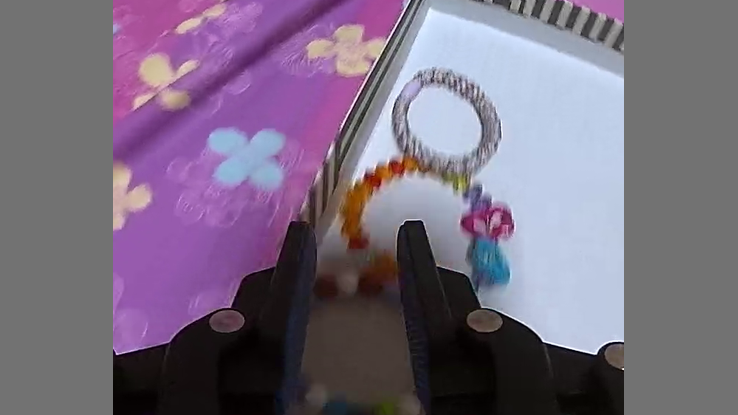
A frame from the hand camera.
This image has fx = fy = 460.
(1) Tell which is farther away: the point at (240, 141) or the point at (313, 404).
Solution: the point at (240, 141)
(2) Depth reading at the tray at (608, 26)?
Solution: 0.210m
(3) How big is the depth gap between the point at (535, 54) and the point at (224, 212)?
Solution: 0.034m
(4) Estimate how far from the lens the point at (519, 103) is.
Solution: 0.226m
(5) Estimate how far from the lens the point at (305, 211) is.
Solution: 0.169m
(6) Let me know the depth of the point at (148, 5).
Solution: 0.256m
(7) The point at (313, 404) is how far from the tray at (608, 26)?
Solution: 0.235m
